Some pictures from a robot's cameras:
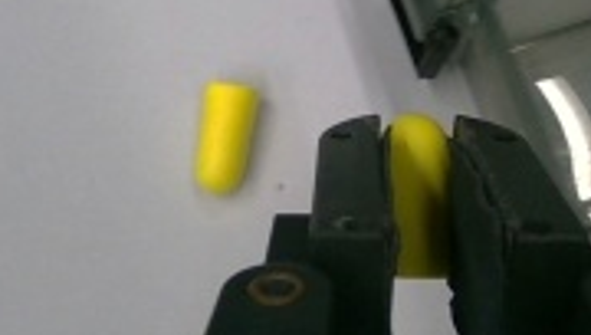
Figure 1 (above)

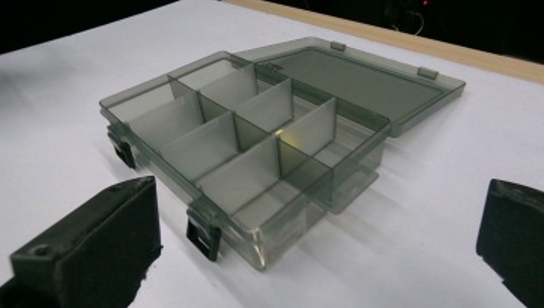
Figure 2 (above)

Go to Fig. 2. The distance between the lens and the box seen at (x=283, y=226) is 170 mm.
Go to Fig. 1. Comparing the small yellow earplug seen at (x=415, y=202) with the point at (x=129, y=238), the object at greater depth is the point at (x=129, y=238).
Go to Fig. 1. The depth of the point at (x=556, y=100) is 162 mm.
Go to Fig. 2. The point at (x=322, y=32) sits 458 mm from the camera.
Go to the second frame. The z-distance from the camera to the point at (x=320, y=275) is 183 mm.
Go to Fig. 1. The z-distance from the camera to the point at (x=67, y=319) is 166 mm.
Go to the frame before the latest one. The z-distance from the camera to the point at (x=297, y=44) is 172 mm.
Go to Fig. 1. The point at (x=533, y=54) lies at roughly 164 mm from the camera.
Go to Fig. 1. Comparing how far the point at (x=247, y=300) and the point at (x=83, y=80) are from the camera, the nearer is the point at (x=247, y=300).
